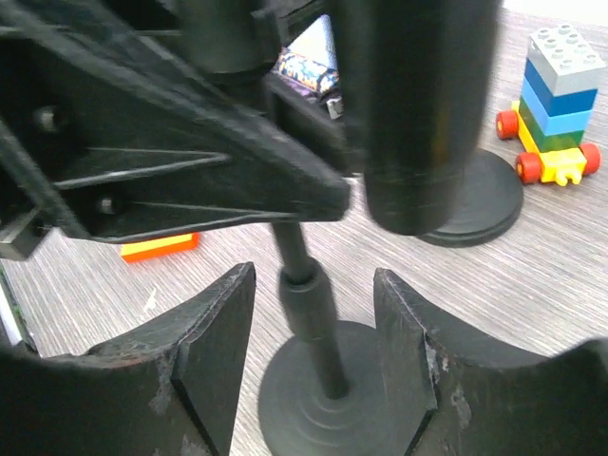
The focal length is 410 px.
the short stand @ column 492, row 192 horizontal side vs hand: Right
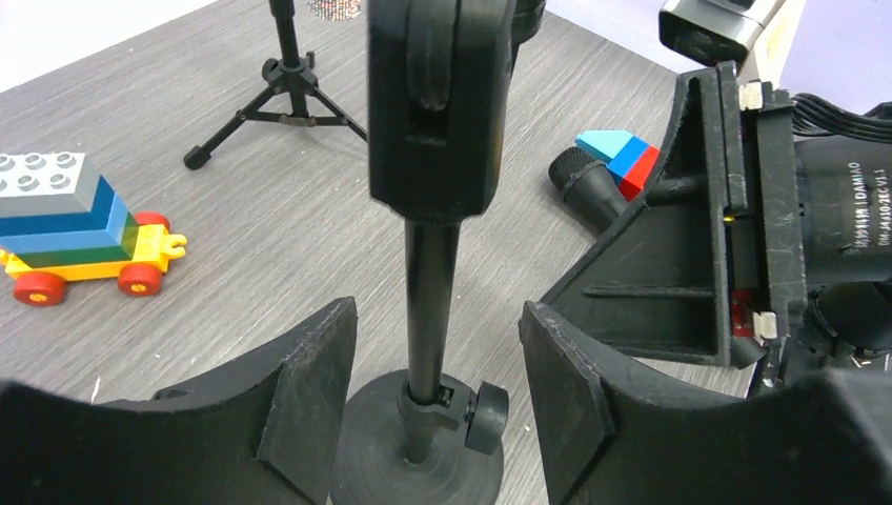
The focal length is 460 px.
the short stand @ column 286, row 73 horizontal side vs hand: Left
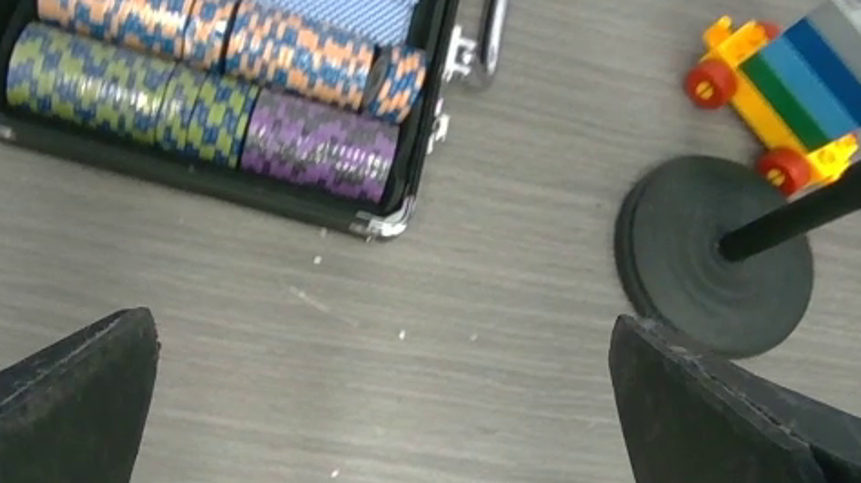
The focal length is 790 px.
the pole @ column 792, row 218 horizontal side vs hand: Right
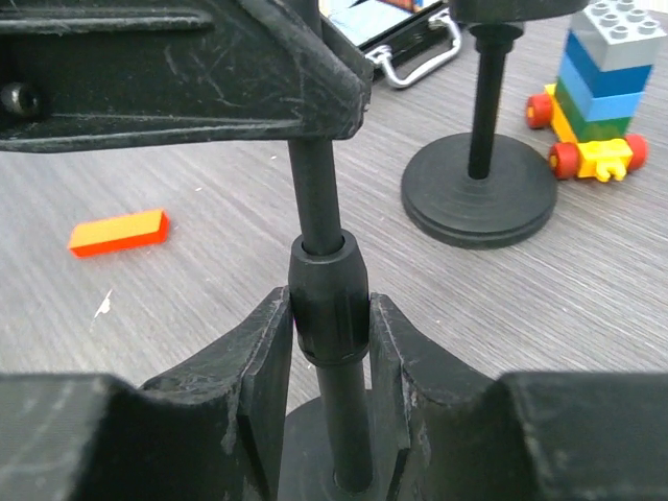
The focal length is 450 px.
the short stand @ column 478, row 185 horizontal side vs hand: Right
